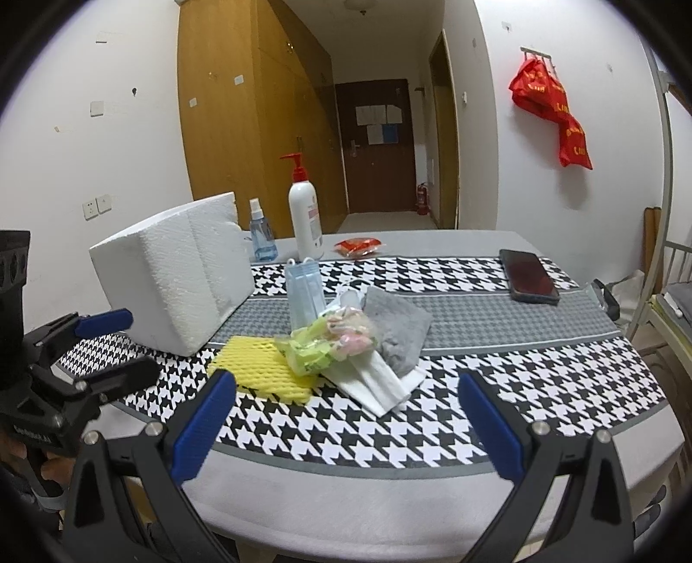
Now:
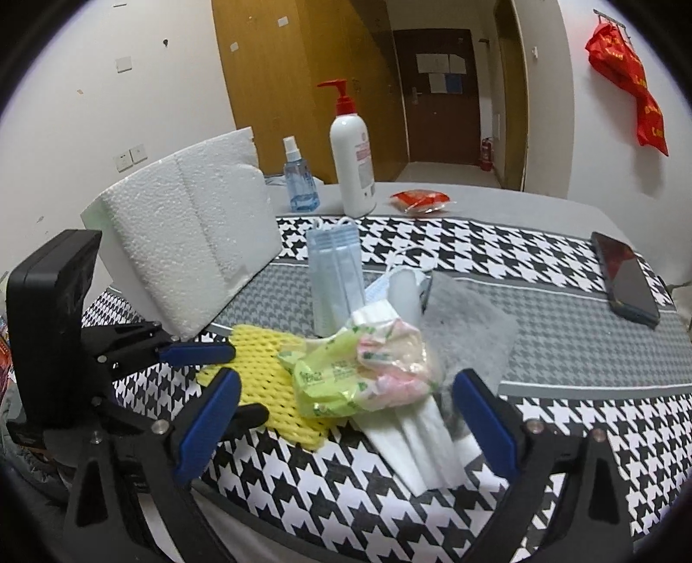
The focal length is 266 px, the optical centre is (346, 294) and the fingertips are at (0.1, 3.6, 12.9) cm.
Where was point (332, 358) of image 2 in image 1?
[312, 335]
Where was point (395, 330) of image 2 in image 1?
[347, 311]
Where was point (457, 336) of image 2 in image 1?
[388, 321]
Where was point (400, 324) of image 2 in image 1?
[349, 308]
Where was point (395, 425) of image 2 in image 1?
[356, 377]
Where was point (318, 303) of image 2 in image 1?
[294, 315]
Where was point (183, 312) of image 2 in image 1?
[190, 330]
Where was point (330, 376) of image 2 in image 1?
[311, 345]
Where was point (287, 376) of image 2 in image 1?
[279, 359]
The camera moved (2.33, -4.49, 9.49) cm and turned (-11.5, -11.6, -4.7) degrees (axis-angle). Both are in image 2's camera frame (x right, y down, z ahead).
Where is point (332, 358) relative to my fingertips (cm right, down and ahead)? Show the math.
In image 1: (312, 335)
Lens distortion: small
Corrected for the turn = (312, 335) rotated by (11.5, 11.6, 4.7) degrees = (365, 280)
Shift in y = 280 - 358 = -78 px
Pixels from centre = 280 - 294 = -14 px
Depth = (focal length * move down - pixels from centre * move ahead) / shift = (266 * (-4.49) - (-14) * 9.49) / (-78) = (-1194.34 - (-132.86)) / (-78) = -1061.48 / (-78) = 13.6 cm
Right of the camera = (x - centre x) * depth / focal length = (332 - 346) * 13.6 / 266 = -0.7 cm
Down from the camera = (y - centre y) * depth / focal length = (358 - 294) * 13.6 / 266 = 3.3 cm
Offset = (right, down, depth) - fingertips = (-0.7, 3.3, 13.6) - (0.1, 3.6, 12.9) = (-0.8, -0.3, 0.7) cm
Would closing now pinch that exact spot? maybe
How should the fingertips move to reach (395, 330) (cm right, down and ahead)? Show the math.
In image 1: (347, 311)
Lens distortion: small
Corrected for the turn = (347, 311) rotated by (11.5, 11.6, 4.7) degrees = (403, 259)
Shift in y = 259 - 330 = -71 px
Pixels from centre = 259 - 294 = -35 px
Depth = (focal length * move down - pixels from centre * move ahead) / shift = (266 * (-4.49) - (-35) * 9.49) / (-71) = (-1194.34 - (-332.15)) / (-71) = -862.19 / (-71) = 12.1 cm
Right of the camera = (x - centre x) * depth / focal length = (395 - 346) * 12.1 / 266 = 2.2 cm
Down from the camera = (y - centre y) * depth / focal length = (330 - 294) * 12.1 / 266 = 1.6 cm
Offset = (right, down, depth) - fingertips = (2.2, 1.6, 12.1) - (0.1, 3.6, 12.9) = (2.1, -2.0, -0.8) cm
Would closing now pinch that exact spot? no
